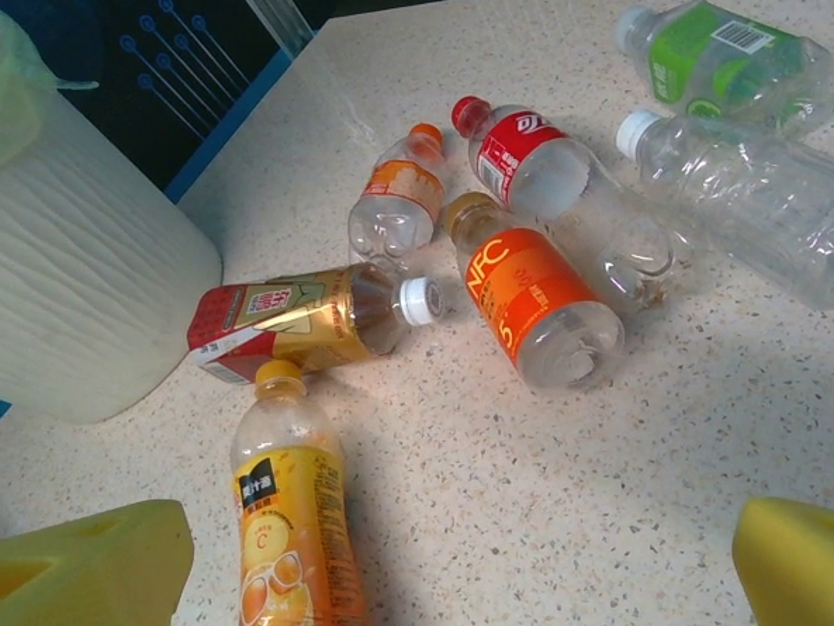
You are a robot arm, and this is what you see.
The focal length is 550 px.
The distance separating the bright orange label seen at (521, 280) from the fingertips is 20.6 centimetres.
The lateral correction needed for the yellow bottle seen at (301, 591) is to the left.
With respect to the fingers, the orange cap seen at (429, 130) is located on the left.
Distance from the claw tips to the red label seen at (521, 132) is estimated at 30.6 centimetres.
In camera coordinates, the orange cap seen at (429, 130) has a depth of 45.9 centimetres.
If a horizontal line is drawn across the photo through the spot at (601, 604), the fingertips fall above it.
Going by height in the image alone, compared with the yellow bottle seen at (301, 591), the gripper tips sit higher.
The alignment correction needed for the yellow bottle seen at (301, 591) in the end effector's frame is 7.2 centimetres left and 15.2 centimetres down.
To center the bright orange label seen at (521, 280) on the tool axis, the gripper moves 3.4 centimetres right and 3.6 centimetres down.
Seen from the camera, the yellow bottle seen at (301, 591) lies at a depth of 25.3 centimetres.
